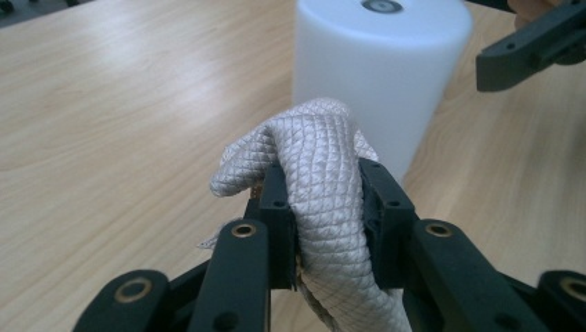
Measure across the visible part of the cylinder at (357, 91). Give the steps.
True size ~ 7.7 cm
Edge pixels: (293, 91), (442, 91)
Size in the image = 442 - 293 = 149 px
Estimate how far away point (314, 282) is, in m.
0.085
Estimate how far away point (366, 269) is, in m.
0.080
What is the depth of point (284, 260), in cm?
7.9
